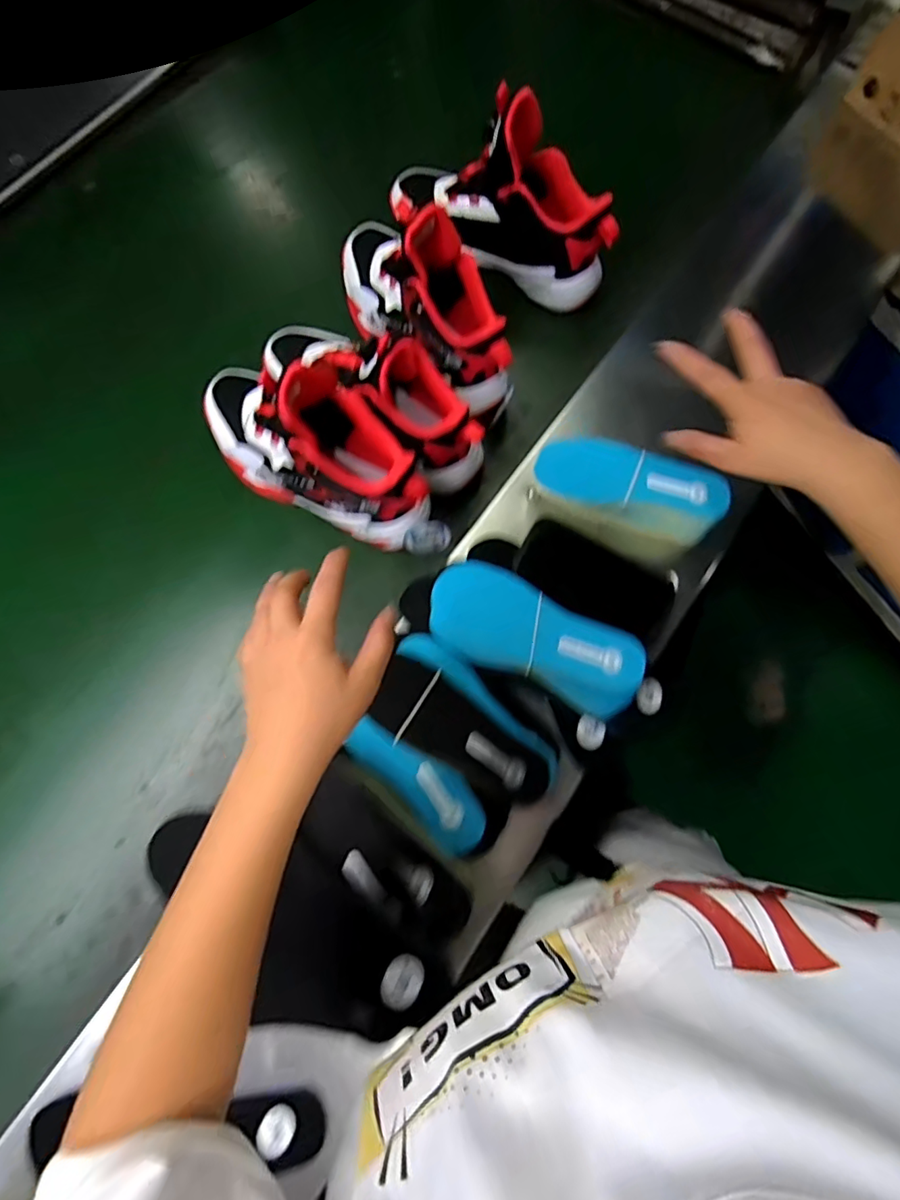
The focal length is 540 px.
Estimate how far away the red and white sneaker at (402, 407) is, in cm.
57.2
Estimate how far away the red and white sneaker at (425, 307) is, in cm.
59.6
